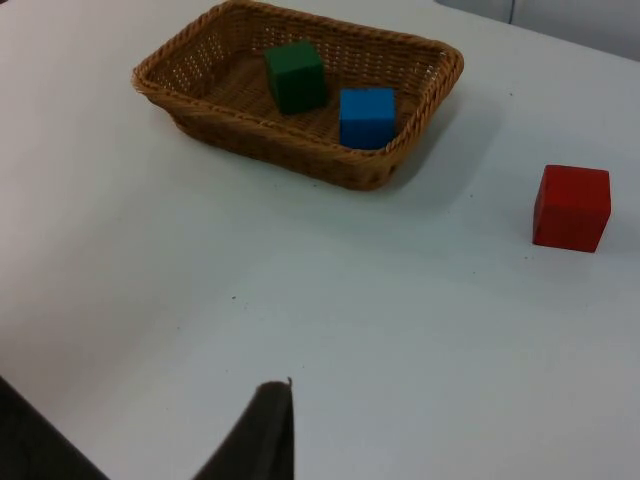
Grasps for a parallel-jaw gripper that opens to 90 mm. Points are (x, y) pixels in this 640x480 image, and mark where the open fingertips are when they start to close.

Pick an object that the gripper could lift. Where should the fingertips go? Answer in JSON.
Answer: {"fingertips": [[523, 208], [614, 219]]}

